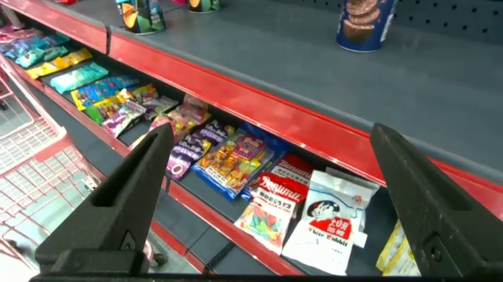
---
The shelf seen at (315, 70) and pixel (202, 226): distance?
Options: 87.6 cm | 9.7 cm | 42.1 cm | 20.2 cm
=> 87.6 cm
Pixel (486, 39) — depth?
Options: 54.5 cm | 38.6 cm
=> 38.6 cm
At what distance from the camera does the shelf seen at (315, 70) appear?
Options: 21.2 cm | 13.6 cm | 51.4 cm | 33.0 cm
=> 33.0 cm
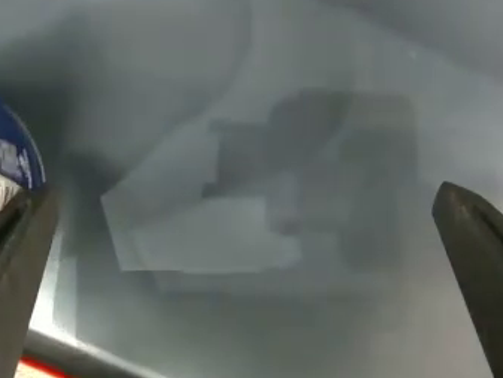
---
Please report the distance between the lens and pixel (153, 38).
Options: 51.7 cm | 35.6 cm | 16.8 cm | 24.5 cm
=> 16.8 cm
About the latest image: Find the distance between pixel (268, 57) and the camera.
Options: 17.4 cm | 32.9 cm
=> 17.4 cm
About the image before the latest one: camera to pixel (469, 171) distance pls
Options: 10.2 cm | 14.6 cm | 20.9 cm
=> 20.9 cm
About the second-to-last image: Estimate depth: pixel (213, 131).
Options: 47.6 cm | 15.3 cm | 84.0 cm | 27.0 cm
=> 84.0 cm
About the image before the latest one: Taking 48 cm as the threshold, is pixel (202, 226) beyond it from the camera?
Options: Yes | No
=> Yes
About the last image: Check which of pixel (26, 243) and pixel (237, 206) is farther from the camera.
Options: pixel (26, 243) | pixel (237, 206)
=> pixel (237, 206)
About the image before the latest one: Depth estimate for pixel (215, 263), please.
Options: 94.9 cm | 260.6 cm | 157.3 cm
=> 94.9 cm
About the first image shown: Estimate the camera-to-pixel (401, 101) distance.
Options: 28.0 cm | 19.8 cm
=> 28.0 cm
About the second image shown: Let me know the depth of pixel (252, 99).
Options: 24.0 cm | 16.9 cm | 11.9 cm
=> 16.9 cm
